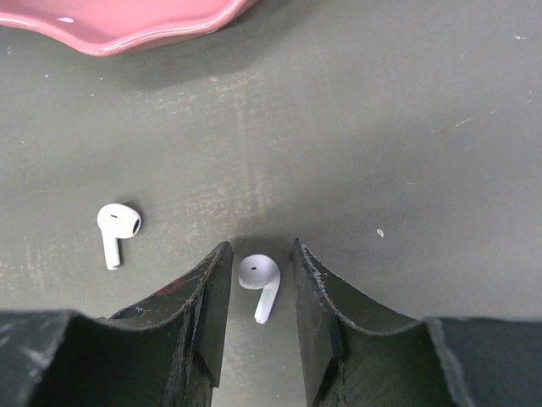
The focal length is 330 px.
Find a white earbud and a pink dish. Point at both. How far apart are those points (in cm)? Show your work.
White earbud: pixel (258, 270), depth ~ 14.6 cm
Pink dish: pixel (96, 27), depth ~ 14.6 cm
Gap across the image ~ 12.9 cm
Depth gap = 14.6 - 14.6 = 0.0 cm
Distance = sqrt(gap across the image**2 + depth gap**2) = sqrt(12.9**2 + 0.0**2) = 12.9 cm
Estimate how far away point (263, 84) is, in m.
0.151
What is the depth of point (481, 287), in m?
0.145
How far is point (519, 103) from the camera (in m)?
0.140
